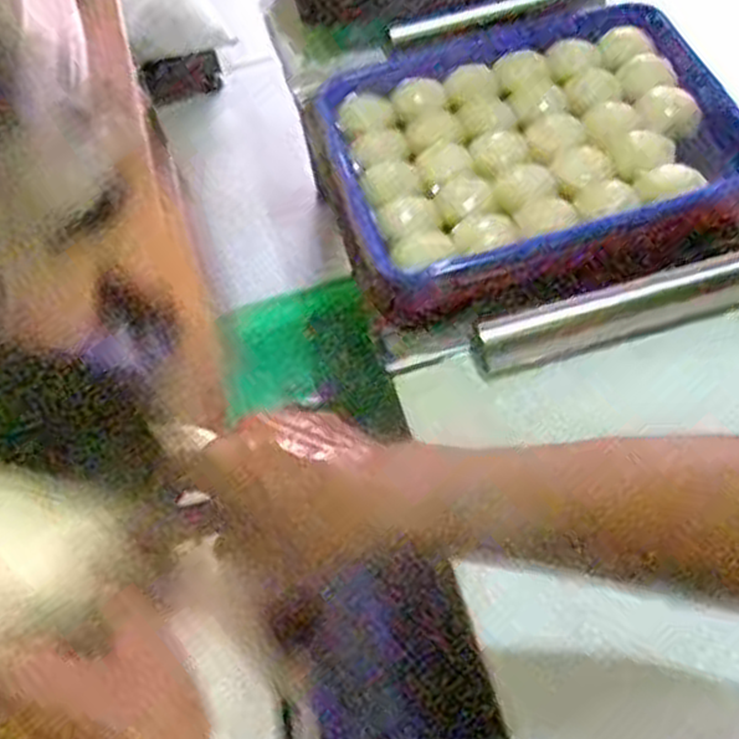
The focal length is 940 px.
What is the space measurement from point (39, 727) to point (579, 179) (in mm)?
580

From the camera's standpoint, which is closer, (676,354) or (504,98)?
(676,354)

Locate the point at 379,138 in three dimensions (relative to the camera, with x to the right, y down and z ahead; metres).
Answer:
(0.011, -0.217, 0.871)

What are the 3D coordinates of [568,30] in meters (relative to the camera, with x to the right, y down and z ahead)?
(0.199, -0.338, 0.912)

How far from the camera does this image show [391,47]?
981mm

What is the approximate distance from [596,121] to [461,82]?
13.5 cm

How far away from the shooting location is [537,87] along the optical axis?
33.97 inches

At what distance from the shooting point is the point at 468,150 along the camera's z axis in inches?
33.28

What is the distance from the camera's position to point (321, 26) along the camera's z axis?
994 mm

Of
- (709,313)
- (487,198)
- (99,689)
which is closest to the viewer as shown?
(99,689)

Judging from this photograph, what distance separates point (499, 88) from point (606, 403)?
318mm

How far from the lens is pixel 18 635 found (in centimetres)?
61.2

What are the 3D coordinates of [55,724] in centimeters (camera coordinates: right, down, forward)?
(-18.8, 21.4, 59.4)

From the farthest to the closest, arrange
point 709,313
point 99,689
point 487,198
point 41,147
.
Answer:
point 41,147 → point 487,198 → point 709,313 → point 99,689

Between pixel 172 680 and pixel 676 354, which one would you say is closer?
pixel 172 680

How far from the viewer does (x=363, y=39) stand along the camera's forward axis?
979 millimetres

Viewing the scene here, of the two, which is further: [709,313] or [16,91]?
[16,91]

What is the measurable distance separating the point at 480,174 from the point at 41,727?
21.35 inches

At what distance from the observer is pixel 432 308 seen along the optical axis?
0.78m

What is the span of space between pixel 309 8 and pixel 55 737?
72.8 centimetres

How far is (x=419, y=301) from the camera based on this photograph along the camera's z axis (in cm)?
77.5

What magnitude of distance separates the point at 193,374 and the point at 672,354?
0.51m

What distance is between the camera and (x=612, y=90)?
2.802 feet
